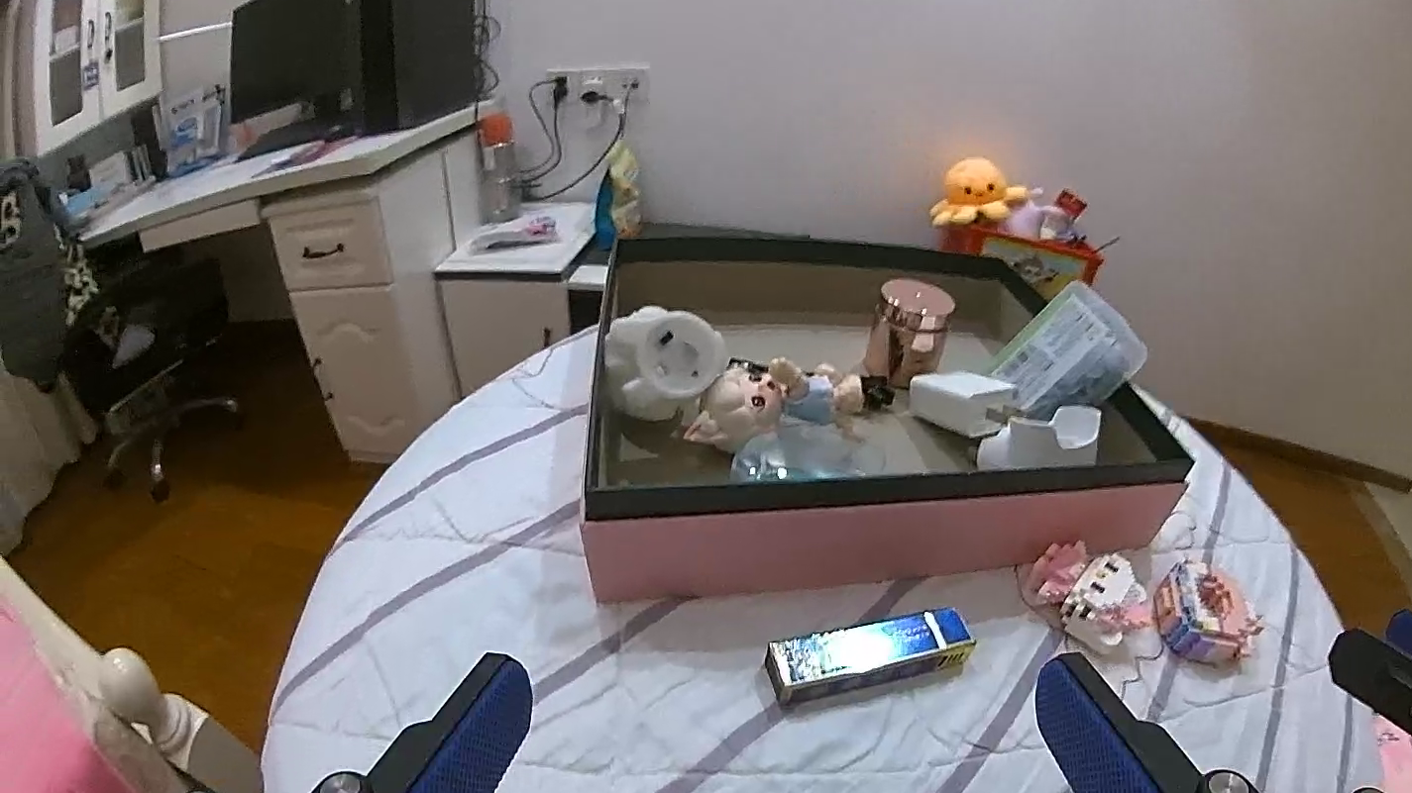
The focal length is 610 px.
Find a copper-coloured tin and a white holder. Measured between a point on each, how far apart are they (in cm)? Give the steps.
Copper-coloured tin: pixel (910, 330), depth ~ 33.7 cm
White holder: pixel (1041, 441), depth ~ 25.3 cm
Gap across the image ~ 8.0 cm
Depth gap = 33.7 - 25.3 = 8.4 cm
Total distance = sqrt(gap across the image**2 + depth gap**2) = sqrt(8.0**2 + 8.4**2) = 11.6 cm
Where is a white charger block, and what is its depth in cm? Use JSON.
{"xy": [965, 399], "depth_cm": 29.7}
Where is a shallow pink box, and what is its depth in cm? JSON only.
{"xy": [882, 537], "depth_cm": 23.9}
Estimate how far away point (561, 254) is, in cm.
112.4
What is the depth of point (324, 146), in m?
0.871
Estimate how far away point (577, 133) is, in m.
1.213
